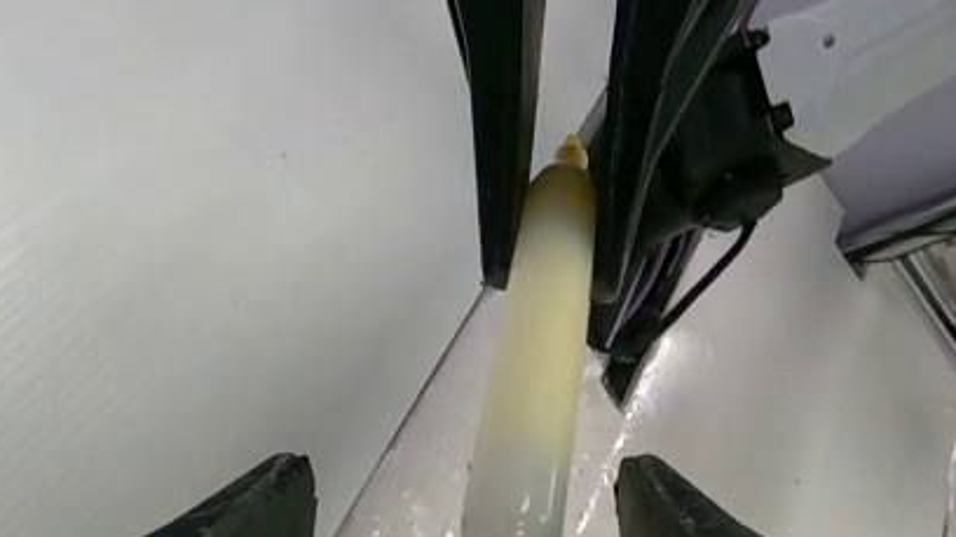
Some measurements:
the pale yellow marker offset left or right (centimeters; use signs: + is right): 1.0
